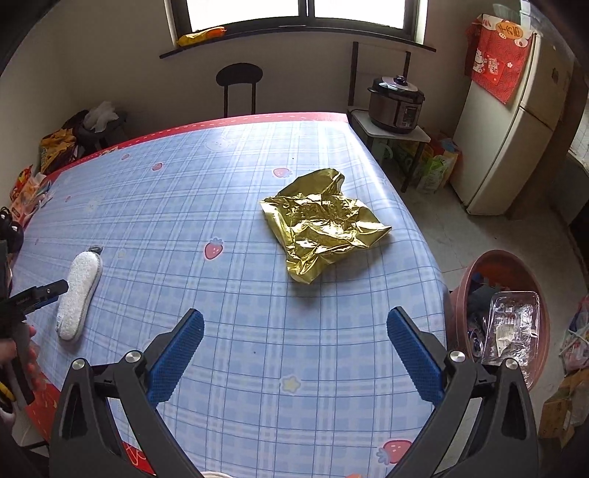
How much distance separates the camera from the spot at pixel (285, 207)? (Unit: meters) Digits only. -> 0.282
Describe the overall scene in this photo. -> A large table with a blue checked cover fills most of a room, with a crumpled shiny gold sheet and a white, elongated object lying on it. Black gripper arms with blue pads reach in from the bottom edge. Around the table are a window, a dark chair, a cooker on a stand, a fridge and a reddish bin.
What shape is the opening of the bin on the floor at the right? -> Round
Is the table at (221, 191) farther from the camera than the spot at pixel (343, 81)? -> No
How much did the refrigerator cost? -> The photo can't tell.
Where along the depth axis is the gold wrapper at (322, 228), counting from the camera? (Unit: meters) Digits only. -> 0.256
